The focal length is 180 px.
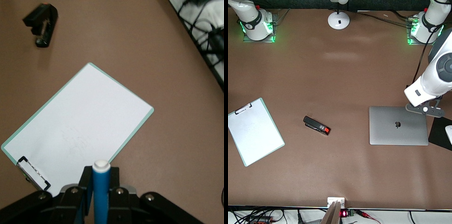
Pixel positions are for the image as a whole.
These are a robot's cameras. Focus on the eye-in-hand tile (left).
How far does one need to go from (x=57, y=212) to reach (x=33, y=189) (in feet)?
1.13

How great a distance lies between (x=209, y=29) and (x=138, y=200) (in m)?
0.55

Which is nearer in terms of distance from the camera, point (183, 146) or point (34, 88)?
point (183, 146)

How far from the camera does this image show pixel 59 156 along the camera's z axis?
1.332 feet

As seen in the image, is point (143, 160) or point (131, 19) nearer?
point (143, 160)

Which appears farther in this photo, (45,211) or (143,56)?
(143,56)

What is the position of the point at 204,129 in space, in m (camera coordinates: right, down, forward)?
(0.211, 0.039, 0.406)

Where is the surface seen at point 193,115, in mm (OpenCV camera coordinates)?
(193, 8, 421)

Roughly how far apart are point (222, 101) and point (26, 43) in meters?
0.56

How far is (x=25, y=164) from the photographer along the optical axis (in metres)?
0.40

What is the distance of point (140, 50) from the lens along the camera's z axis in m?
0.50

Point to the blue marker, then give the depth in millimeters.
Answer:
[101,191], 152 millimeters

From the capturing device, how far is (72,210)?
0.09 meters

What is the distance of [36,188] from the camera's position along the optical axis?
0.39 meters

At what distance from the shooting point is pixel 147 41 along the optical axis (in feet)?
1.67

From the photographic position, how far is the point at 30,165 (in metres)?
0.40

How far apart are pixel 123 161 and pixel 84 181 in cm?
27.0

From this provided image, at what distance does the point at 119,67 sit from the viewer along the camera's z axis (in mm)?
485
